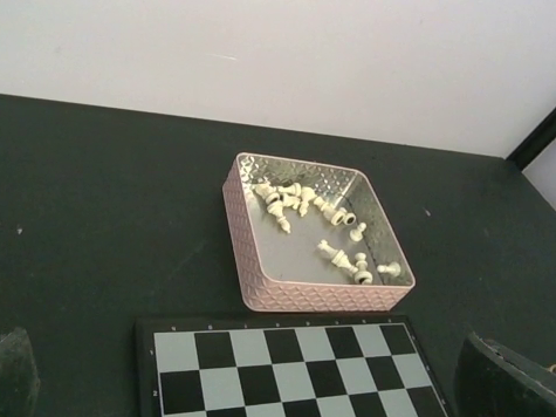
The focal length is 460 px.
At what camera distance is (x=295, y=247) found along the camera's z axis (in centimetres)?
50.7

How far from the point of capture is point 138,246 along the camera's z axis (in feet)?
1.413

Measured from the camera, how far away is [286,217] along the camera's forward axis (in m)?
0.534

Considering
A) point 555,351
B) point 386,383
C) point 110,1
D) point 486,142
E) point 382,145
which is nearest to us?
point 386,383

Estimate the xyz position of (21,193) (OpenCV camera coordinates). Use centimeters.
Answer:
(-24.5, -1.4, 41.9)

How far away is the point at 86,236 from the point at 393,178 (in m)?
0.454

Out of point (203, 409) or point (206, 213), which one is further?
point (206, 213)

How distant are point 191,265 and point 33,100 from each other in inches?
11.18

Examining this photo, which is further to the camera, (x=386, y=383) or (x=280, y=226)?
(x=280, y=226)

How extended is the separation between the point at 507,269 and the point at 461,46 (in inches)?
12.82

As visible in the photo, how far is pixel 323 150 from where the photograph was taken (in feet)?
2.238

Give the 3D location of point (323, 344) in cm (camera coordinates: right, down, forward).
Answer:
(4.0, 12.3, 41.8)

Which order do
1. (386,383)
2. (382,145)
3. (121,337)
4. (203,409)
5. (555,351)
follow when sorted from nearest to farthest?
(203,409) → (121,337) → (386,383) → (555,351) → (382,145)

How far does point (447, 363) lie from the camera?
483 millimetres

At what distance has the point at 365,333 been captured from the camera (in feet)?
1.464

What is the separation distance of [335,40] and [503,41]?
277 millimetres

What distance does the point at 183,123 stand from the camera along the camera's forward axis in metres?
0.594

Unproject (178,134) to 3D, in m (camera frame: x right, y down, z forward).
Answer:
(-0.127, -0.095, 0.575)

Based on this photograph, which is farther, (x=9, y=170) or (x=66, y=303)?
(x=9, y=170)

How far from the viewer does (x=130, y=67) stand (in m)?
0.546

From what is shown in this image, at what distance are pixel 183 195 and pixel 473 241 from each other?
0.412m

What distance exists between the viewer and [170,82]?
57.8 cm

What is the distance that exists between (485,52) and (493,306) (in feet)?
1.245
